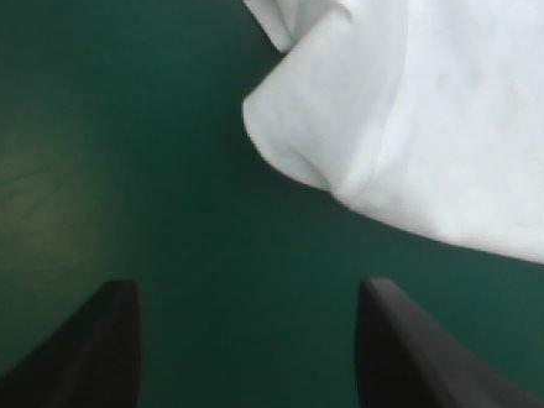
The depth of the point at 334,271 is 0.224 m.
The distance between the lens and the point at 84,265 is 0.221 m.
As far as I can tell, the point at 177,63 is 0.202 m from the camera.
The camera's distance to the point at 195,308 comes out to 0.227 m.
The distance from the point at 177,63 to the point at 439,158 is 0.096 m.
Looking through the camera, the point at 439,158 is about 0.214 m away.
